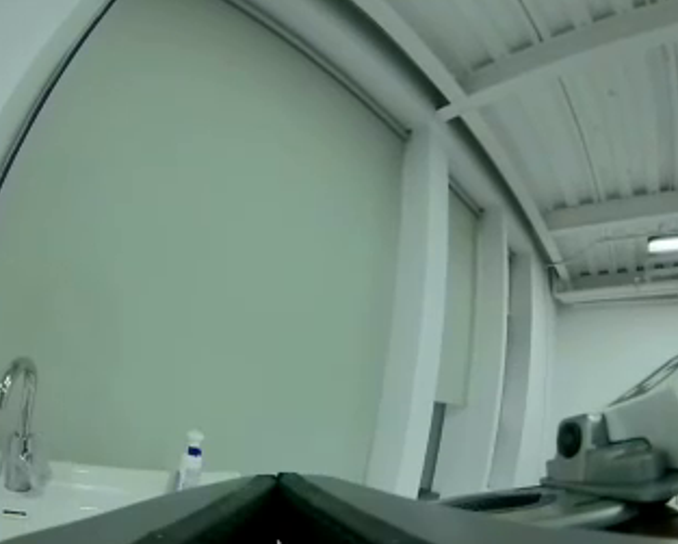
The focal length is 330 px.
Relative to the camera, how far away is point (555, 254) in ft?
11.386

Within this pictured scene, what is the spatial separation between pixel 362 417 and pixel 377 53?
1.782 metres

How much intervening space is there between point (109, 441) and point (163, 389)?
20.2 cm

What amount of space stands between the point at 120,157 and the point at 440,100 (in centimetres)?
185.4

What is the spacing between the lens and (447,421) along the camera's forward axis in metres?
2.178

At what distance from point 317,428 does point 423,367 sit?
22.97 inches

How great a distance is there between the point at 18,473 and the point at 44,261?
0.499 metres

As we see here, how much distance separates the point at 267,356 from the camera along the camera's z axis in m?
1.030

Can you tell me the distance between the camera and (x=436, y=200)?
1775 millimetres

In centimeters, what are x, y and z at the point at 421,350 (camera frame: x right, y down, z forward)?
(37.8, 34.3, 145.4)

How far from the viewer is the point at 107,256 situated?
71.6 centimetres

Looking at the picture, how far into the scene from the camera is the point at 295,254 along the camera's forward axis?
1193 millimetres

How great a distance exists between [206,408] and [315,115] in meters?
1.267

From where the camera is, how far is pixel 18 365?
0.328m

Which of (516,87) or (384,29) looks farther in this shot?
(516,87)

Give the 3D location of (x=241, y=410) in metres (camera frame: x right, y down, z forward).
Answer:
(-0.298, 0.432, 0.925)

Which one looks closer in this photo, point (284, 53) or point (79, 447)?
point (79, 447)

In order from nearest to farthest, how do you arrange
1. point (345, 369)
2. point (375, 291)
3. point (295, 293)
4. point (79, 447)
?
point (79, 447) < point (295, 293) < point (345, 369) < point (375, 291)

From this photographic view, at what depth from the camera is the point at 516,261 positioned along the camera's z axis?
3.247 metres

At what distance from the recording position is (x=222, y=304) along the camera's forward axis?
94.1cm

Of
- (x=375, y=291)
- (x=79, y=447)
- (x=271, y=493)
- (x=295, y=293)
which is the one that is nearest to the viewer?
(x=271, y=493)

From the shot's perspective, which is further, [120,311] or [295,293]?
[295,293]

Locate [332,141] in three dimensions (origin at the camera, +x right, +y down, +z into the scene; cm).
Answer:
(-1.8, -58.8, 146.9)
